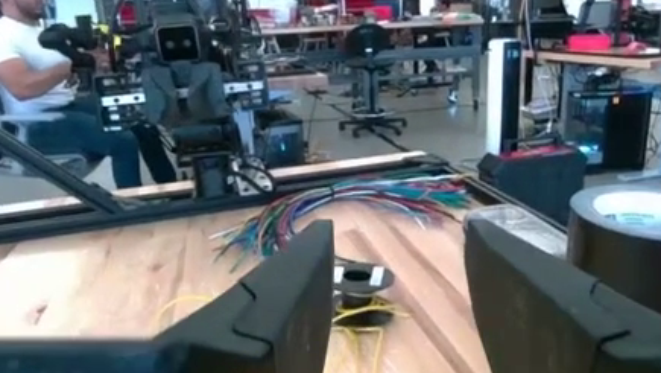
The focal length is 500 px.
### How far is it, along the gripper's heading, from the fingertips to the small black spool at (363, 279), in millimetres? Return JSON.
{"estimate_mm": 285}

